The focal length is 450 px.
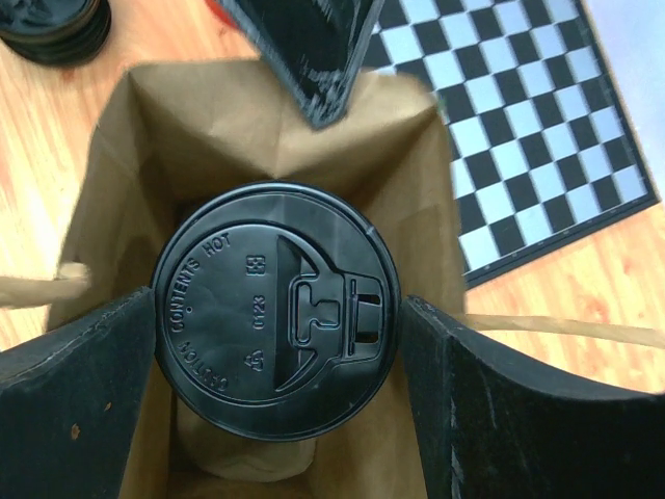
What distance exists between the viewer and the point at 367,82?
0.540ft

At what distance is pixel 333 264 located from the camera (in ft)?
0.47

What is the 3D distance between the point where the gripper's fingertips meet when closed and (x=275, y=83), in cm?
7.9

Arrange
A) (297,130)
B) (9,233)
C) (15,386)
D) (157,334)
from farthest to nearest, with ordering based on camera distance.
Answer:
(9,233) > (297,130) > (157,334) > (15,386)

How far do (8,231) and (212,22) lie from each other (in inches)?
10.07

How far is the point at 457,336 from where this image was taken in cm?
10.3

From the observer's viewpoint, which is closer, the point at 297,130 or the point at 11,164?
the point at 297,130

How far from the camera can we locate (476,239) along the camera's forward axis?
451 mm

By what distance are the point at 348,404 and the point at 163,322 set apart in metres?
0.06

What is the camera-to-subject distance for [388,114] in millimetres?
167

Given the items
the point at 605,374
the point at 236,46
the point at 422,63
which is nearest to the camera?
the point at 236,46

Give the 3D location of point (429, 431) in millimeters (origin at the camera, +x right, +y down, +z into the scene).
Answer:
(24, 46, 115)

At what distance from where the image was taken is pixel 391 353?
0.14 metres

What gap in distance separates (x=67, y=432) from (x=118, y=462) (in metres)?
0.03

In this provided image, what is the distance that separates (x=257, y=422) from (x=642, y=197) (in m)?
0.55

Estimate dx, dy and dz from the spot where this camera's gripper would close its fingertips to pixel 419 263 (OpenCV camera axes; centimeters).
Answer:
(5.2, -1.2, 2.8)

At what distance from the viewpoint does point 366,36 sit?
5.42 inches

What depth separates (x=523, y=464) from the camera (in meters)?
0.07

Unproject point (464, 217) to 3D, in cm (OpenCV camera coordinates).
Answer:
(12.9, -3.1, 44.9)

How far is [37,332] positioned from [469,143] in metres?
0.43

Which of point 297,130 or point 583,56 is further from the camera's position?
point 583,56

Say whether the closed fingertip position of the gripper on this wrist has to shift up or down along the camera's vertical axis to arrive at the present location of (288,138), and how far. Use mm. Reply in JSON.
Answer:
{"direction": "up", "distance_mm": 58}

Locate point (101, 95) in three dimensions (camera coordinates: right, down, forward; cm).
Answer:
(-19.9, -13.3, 36.5)

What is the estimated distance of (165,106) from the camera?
0.15m

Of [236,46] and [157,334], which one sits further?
[236,46]

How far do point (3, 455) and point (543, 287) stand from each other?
51.0 cm

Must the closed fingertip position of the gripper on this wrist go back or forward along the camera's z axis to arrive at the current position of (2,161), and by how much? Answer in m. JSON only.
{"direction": "forward", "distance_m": 0.185}
